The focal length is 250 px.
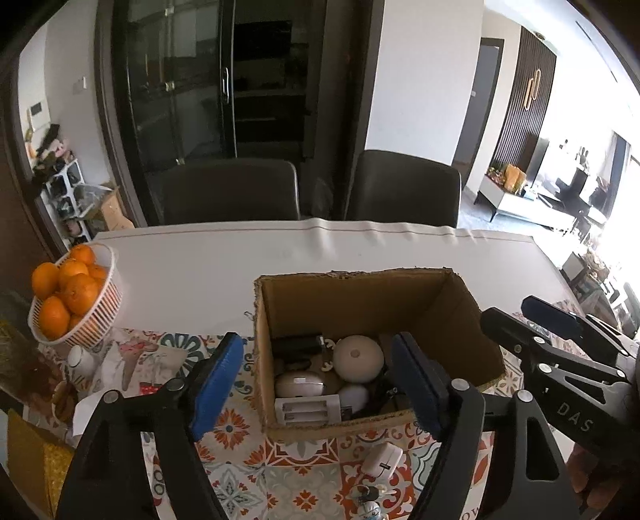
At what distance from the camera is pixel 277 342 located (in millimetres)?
316

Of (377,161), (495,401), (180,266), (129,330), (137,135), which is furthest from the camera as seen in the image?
(137,135)

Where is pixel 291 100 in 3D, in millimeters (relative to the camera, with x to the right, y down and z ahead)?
(-309, -2084, 2456)

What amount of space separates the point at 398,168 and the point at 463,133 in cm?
319.2

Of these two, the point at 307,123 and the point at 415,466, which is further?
the point at 307,123

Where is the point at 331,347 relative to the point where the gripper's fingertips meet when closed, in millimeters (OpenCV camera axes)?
(20, 72, 206)

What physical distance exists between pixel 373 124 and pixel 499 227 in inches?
75.02

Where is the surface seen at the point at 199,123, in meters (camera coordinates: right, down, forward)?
(-0.669, -0.848, 1.096)

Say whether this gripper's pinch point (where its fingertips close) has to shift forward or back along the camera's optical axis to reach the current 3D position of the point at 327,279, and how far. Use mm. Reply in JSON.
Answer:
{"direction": "forward", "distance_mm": 122}

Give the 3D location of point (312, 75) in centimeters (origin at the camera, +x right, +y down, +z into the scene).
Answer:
(-2.9, -112.6, 107.4)

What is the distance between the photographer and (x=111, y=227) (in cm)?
119.0

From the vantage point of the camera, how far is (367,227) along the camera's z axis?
56.8 centimetres

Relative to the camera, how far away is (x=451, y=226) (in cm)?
75.0

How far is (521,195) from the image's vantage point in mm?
1879

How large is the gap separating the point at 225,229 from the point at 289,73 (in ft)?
9.617

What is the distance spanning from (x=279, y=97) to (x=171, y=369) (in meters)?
3.121

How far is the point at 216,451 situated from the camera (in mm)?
233

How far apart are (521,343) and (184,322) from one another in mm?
428

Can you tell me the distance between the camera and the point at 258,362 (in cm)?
17.9

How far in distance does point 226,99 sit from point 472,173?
272.2 centimetres

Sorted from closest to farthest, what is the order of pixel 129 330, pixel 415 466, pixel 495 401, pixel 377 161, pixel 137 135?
pixel 495 401 < pixel 415 466 < pixel 129 330 < pixel 377 161 < pixel 137 135

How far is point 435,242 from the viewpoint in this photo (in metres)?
0.556

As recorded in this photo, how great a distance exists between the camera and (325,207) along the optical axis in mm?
1747

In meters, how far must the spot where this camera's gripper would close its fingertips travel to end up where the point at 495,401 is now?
0.096

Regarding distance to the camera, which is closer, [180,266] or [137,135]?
[180,266]

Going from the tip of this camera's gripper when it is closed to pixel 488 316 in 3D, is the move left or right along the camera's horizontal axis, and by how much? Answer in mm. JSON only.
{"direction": "right", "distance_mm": 107}

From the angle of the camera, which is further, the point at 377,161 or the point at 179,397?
the point at 377,161
